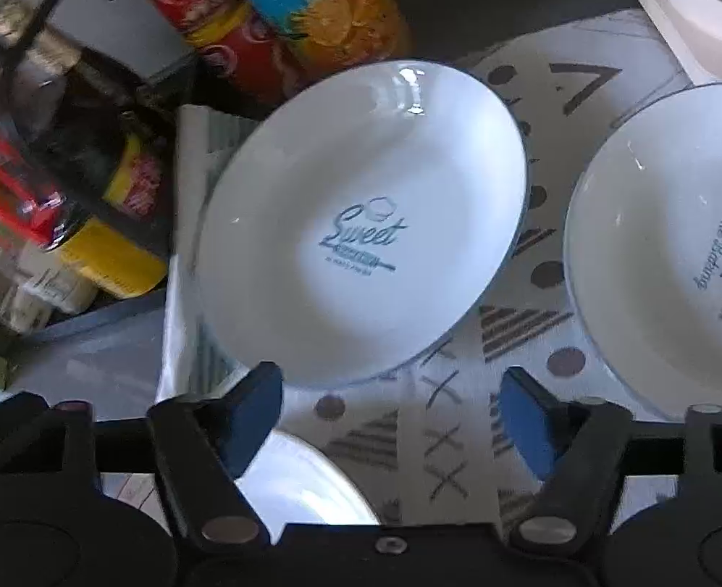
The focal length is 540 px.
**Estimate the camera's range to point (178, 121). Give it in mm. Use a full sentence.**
From the viewpoint of this photo, point (178, 121) is 330 millimeters away.

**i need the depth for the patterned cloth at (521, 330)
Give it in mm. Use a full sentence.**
The depth at the patterned cloth at (521, 330) is 245 millimeters.

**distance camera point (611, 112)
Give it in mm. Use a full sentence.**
The camera is separated from point (611, 112) by 261 millimeters.

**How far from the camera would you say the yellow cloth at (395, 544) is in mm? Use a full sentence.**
I can't spot any yellow cloth.

